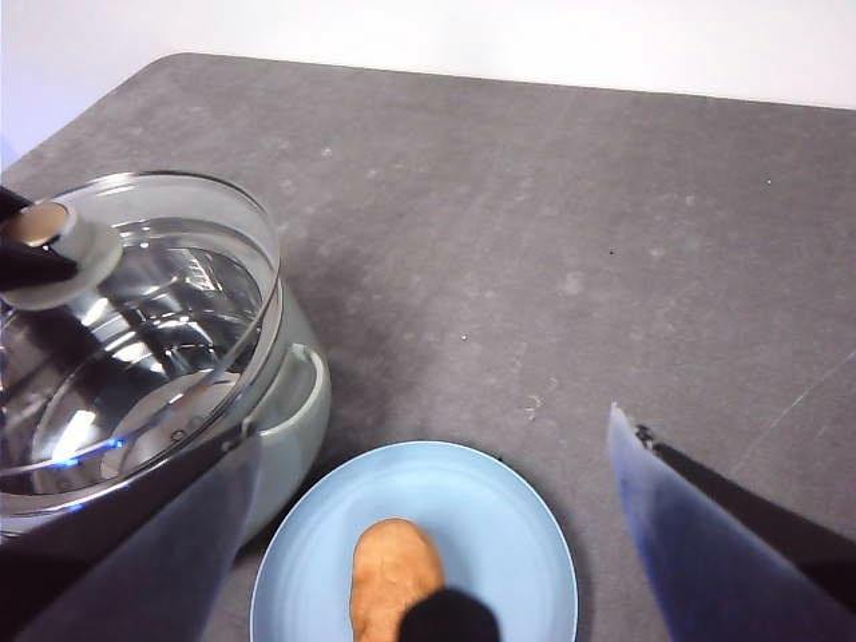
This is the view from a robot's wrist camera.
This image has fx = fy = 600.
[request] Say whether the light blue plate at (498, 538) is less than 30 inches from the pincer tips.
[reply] yes
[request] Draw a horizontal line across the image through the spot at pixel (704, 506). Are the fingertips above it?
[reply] Yes.
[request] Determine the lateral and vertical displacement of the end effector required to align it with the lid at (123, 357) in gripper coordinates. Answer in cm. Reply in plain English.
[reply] The in-plane displacement from the gripper axis to the lid at (123, 357) amounts to 25.4 centimeters left and 13.4 centimeters down.
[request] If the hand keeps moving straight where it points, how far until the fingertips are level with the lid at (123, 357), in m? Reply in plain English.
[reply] Moving straight along its axis, the tool tip reaches the level of the lid at (123, 357) after 0.331 meters.
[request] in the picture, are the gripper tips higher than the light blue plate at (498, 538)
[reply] Yes.
